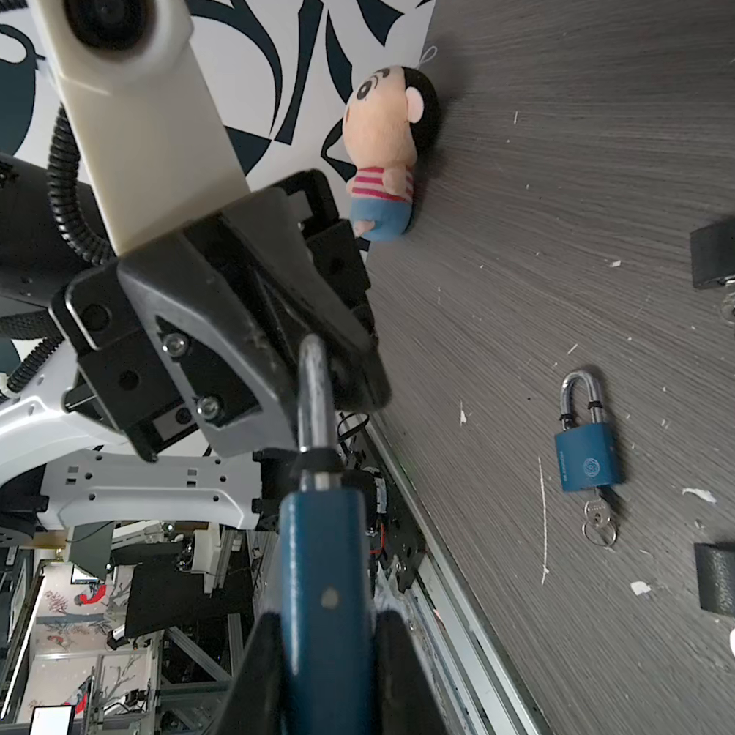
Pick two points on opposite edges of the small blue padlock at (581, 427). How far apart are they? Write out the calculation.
Actual size ≈ 7.3 cm
Edge pixels: (571, 372), (593, 488)
Apparent size = √((593 − 571)² + (488 − 372)²) = 118 px
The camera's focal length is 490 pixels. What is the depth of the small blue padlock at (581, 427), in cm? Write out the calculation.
Depth = focal length × actual size ÷ apparent size = 490 × 7.3 ÷ 118 = 30.3 cm
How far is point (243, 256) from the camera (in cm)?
14.2
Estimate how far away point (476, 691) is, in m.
0.384
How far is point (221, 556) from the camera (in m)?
1.377
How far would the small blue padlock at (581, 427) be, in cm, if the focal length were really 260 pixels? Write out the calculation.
Depth = focal length × actual size ÷ apparent size = 260 × 7.3 ÷ 118 = 16.1 cm
